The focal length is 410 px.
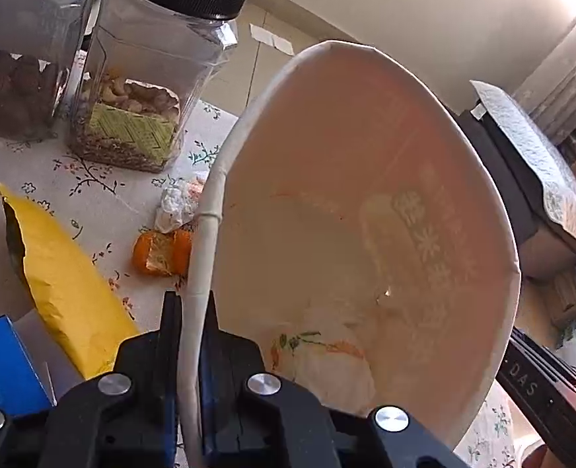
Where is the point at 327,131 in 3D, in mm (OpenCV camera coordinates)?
(18, -42, 165)

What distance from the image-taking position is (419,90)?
0.527ft

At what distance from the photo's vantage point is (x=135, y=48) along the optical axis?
0.231 metres

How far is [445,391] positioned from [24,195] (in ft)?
0.918

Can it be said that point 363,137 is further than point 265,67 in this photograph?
No

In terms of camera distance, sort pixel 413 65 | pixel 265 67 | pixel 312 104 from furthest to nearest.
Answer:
pixel 413 65
pixel 265 67
pixel 312 104

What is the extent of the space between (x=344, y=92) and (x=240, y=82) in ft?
3.125

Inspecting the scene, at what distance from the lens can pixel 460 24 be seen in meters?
1.539

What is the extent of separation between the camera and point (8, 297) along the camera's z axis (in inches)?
7.78

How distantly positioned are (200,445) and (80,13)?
0.867 feet

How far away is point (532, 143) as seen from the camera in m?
1.146

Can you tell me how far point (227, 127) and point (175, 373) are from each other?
358mm

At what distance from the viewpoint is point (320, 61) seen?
13.9 centimetres

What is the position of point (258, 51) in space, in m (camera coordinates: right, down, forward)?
(-0.075, -0.584, 1.219)

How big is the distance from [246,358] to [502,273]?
0.429 ft

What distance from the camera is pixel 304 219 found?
0.184 m

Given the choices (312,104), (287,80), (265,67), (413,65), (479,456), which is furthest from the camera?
(413,65)

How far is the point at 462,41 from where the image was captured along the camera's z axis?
1.601 metres

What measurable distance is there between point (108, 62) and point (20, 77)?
6.8 cm

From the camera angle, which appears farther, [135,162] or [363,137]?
[135,162]

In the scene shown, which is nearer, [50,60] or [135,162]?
[50,60]

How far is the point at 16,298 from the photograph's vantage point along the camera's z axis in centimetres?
20.0

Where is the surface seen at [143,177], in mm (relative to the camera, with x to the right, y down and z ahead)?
(-115, -45, 311)
